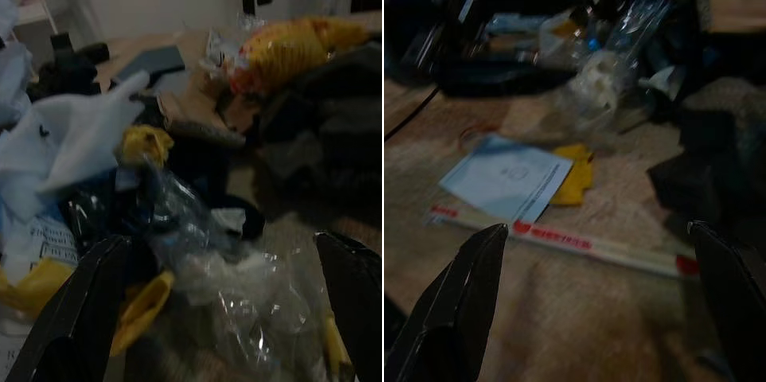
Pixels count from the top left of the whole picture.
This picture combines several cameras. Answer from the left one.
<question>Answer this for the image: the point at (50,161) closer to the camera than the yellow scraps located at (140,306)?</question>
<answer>nope</answer>
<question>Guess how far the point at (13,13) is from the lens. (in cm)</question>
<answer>28.3 cm</answer>
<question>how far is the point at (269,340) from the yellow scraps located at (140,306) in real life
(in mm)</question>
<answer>57 mm</answer>
